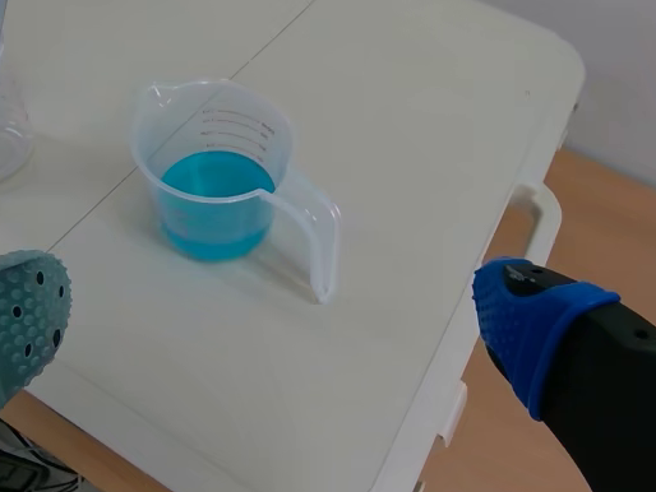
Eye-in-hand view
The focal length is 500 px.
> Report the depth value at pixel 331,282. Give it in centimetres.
32.0 cm.
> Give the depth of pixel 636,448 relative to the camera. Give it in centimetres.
7.2 cm.
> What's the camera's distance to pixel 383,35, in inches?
19.1 in.
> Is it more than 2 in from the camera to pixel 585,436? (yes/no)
Yes.
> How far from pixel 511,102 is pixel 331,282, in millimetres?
259 mm.
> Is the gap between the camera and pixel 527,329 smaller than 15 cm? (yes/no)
Yes.
